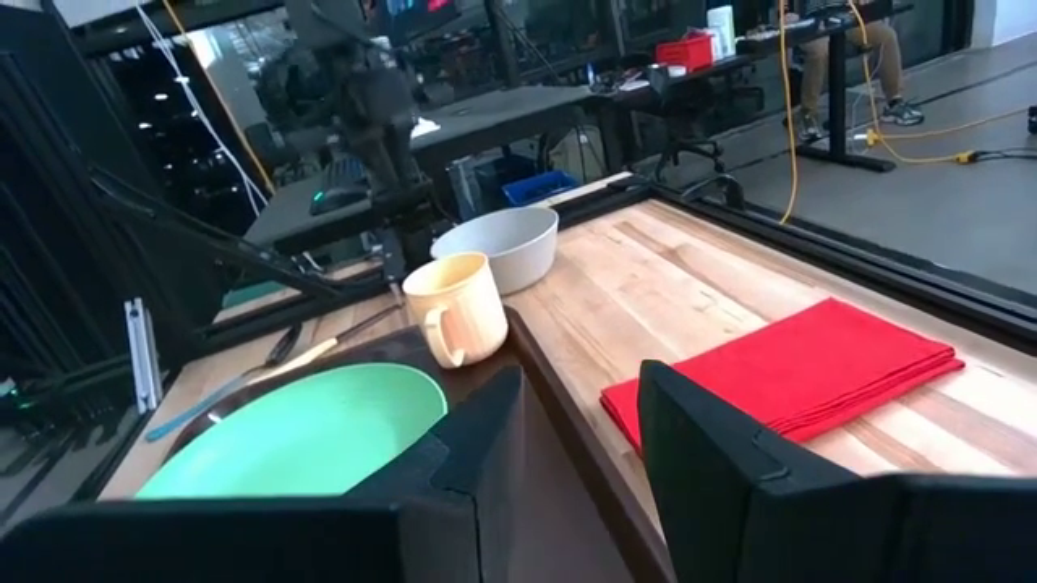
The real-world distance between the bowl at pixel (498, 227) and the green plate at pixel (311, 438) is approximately 37.9 centimetres.
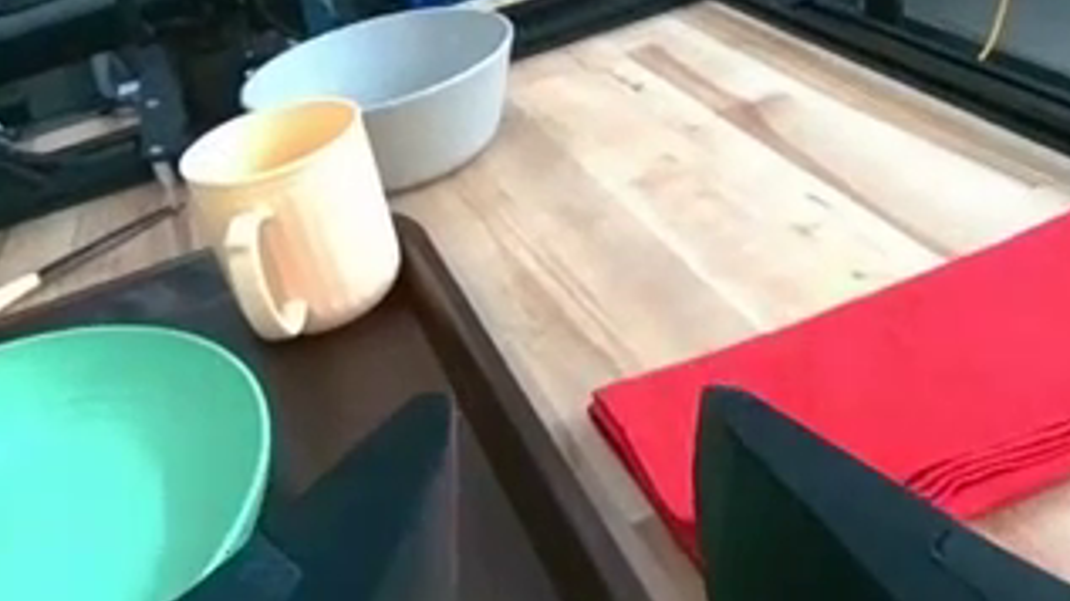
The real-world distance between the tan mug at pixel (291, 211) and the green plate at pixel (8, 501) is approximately 16.9 centimetres.
